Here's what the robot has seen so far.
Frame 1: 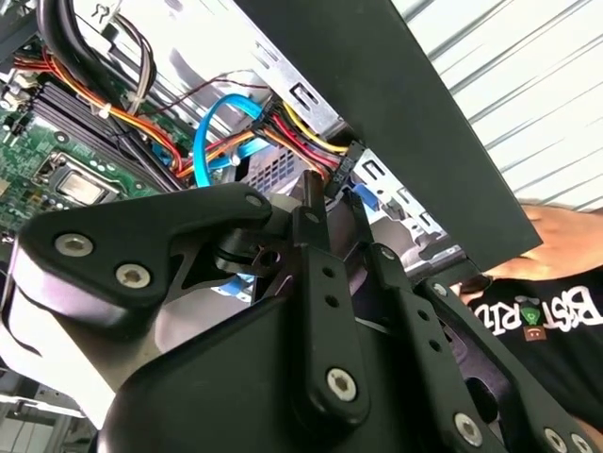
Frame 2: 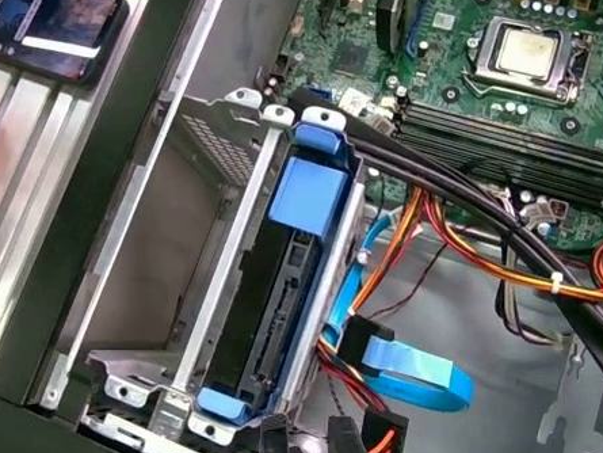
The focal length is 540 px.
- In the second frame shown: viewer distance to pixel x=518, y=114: 34 centimeters
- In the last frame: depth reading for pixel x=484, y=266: 26 centimeters
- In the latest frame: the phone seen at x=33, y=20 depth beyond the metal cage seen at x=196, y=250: 6 centimeters
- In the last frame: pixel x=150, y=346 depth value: 31 centimeters
